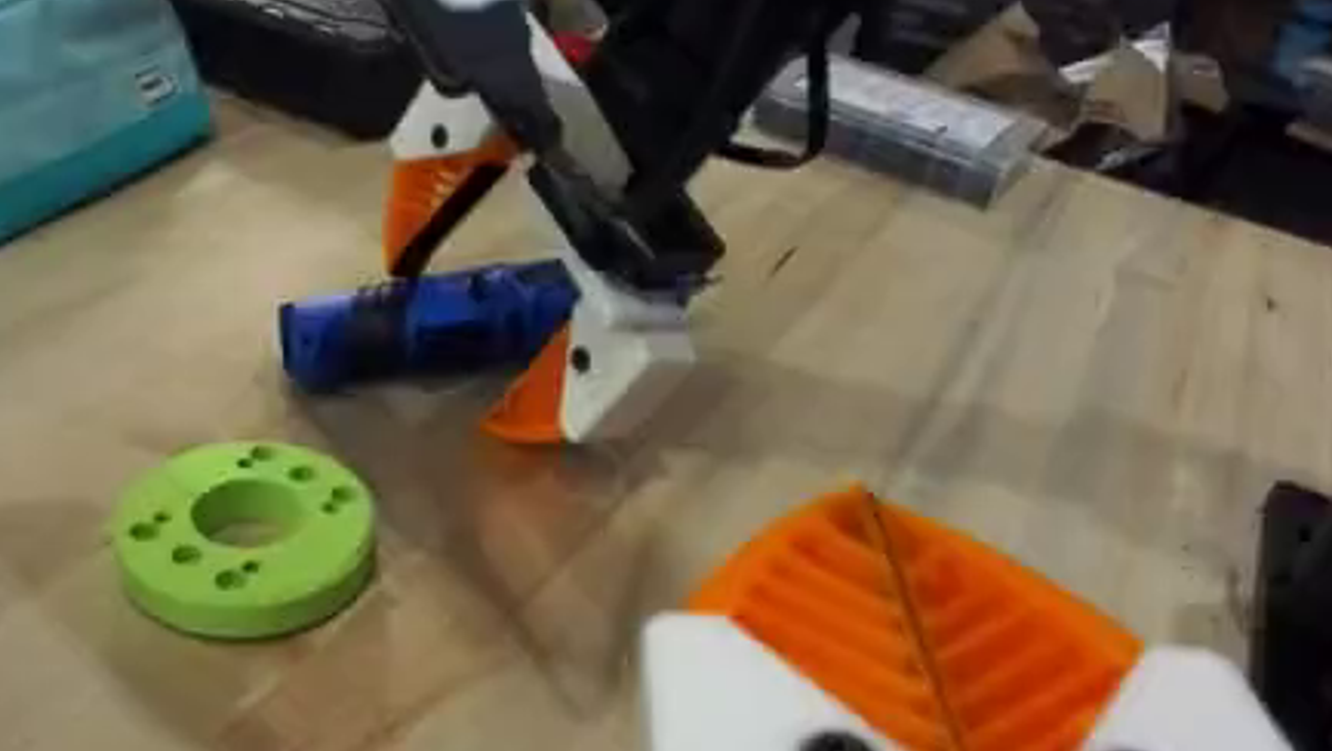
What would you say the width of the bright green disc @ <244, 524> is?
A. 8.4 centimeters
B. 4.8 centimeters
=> A
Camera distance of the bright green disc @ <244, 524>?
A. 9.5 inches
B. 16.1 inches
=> B
